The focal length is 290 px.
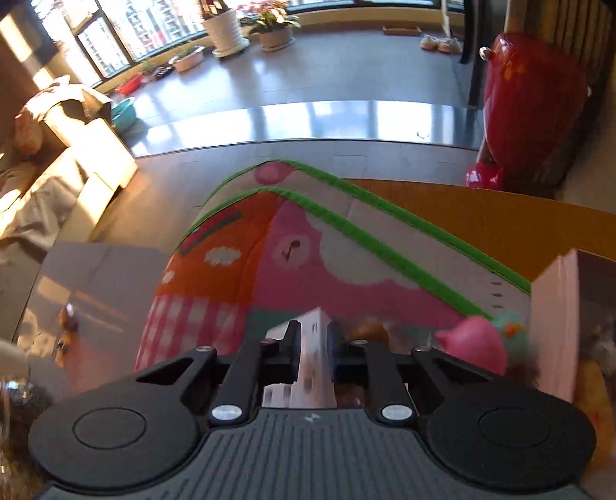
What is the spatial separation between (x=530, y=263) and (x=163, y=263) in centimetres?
49.0

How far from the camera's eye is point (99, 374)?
1.180ft

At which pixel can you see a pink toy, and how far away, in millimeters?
[479,342], 146 millimeters

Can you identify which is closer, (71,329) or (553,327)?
(553,327)

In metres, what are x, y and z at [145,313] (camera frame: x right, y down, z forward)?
(-0.255, 0.098, 0.394)

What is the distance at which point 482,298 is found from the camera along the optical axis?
188mm

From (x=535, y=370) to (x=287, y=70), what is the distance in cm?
193.2

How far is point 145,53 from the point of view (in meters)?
2.334

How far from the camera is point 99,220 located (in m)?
1.214

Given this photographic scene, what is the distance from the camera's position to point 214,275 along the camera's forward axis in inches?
9.73

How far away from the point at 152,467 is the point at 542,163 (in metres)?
0.873

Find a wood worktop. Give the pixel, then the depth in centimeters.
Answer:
(463,207), 23.6 centimeters

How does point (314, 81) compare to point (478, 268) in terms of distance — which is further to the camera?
point (314, 81)

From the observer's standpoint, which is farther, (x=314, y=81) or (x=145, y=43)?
(x=145, y=43)

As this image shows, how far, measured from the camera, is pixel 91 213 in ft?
3.624

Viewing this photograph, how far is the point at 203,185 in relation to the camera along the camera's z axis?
1.137m

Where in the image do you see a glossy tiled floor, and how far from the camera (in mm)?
(301, 88), 1439 mm

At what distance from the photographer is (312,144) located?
112.2 centimetres

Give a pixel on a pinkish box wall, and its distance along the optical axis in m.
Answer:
(556, 319), 0.124 m

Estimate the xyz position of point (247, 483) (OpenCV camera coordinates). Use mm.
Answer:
(-10, 38, 35)

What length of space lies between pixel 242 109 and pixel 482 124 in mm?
1217
